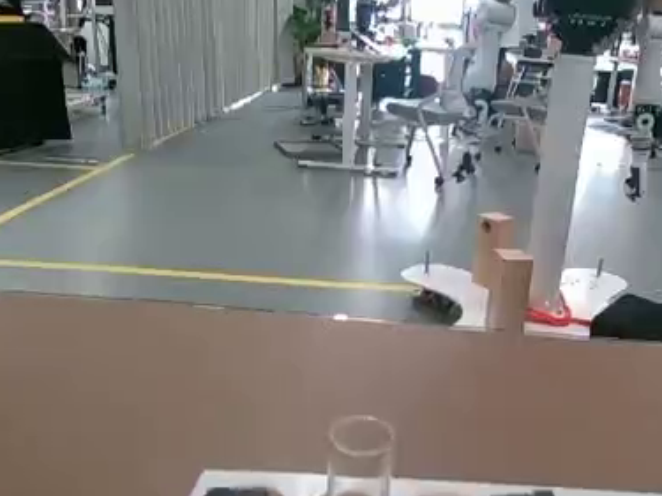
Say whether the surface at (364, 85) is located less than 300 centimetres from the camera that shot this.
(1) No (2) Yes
(1) No

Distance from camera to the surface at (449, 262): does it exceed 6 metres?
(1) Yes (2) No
(2) No

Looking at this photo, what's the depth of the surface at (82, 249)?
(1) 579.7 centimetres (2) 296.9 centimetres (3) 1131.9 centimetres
(2) 296.9 centimetres

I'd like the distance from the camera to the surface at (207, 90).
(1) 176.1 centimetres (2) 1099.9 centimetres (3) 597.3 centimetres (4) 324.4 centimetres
(3) 597.3 centimetres

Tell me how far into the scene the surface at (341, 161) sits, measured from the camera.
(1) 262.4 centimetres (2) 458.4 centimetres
(2) 458.4 centimetres

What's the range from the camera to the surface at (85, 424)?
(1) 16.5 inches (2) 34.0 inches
(1) 16.5 inches

